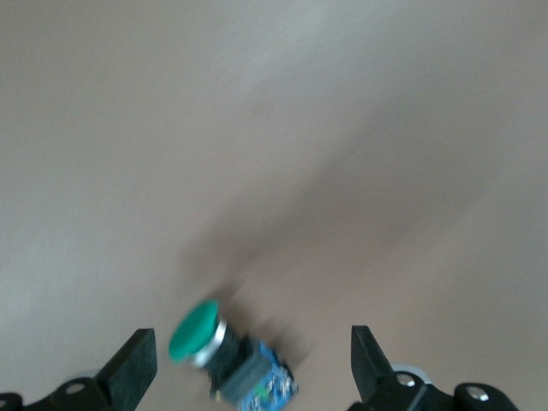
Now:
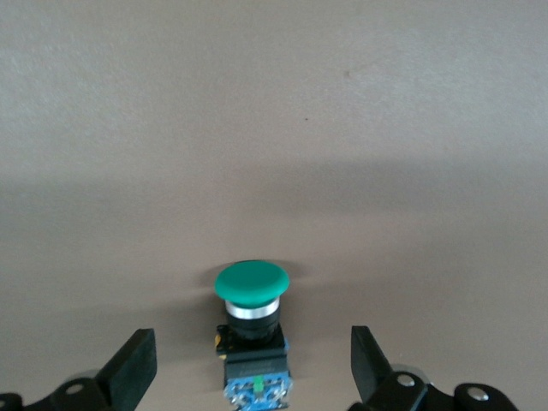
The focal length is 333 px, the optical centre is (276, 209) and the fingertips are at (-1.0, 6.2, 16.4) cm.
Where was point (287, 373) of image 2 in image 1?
[276, 366]
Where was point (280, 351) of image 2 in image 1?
[255, 357]
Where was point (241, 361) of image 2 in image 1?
[232, 388]
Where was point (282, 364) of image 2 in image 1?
[266, 364]
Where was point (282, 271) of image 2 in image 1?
[210, 302]
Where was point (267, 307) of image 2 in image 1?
[217, 335]
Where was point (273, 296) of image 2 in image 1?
[214, 320]
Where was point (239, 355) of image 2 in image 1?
[227, 385]
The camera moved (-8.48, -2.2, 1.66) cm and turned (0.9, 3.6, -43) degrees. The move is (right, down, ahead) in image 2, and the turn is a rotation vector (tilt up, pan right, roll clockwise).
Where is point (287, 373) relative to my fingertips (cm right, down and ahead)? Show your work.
In image 1: (276, 366)
Lens distortion: small
Without the rotation = (276, 366) rotated by (-0.9, -3.6, 43) degrees = (146, 323)
Parallax in x = 146 - 287 = -141 px
Pixels from centre = 146 - 276 = -130 px
Depth = (focal length * move right - pixels from centre * move ahead) / parallax = (333 * (-8.48) - (-130) * 1.66) / (-141) = (-2823.84 - (-215.8)) / (-141) = -2608.04 / (-141) = 18.5 cm
Right of the camera = (x - centre x) * depth / focal length = (287 - 276) * 18.5 / 333 = 0.6 cm
Down from the camera = (y - centre y) * depth / focal length = (373 - 209) * 18.5 / 333 = 9.1 cm
Offset = (right, down, depth) - fingertips = (0.6, 9.1, 18.5) - (-1.0, 6.2, 16.4) = (1.6, 2.9, 2.1) cm
If I closed now, would that point be between the fingertips? no
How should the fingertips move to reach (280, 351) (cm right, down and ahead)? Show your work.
In image 1: (255, 357)
Lens distortion: small
Without the rotation = (255, 357) rotated by (-0.9, -3.6, 43) degrees = (136, 302)
Parallax in x = 136 - 280 = -144 px
Pixels from centre = 136 - 276 = -140 px
Depth = (focal length * move right - pixels from centre * move ahead) / parallax = (333 * (-8.48) - (-140) * 1.66) / (-144) = (-2823.84 - (-232.4)) / (-144) = -2591.44 / (-144) = 18.0 cm
Right of the camera = (x - centre x) * depth / focal length = (280 - 276) * 18.0 / 333 = 0.2 cm
Down from the camera = (y - centre y) * depth / focal length = (351 - 209) * 18.0 / 333 = 7.7 cm
Offset = (right, down, depth) - fingertips = (0.2, 7.7, 18.0) - (-1.0, 6.2, 16.4) = (1.2, 1.5, 1.6) cm
If I closed now, would that point be between the fingertips? maybe
